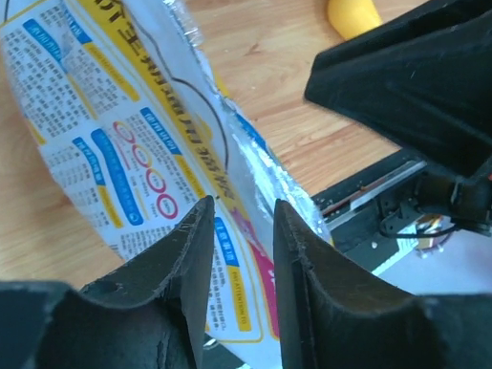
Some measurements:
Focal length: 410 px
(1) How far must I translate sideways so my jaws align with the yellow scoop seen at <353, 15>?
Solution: right 13 cm
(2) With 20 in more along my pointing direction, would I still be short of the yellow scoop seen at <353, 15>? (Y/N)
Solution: N
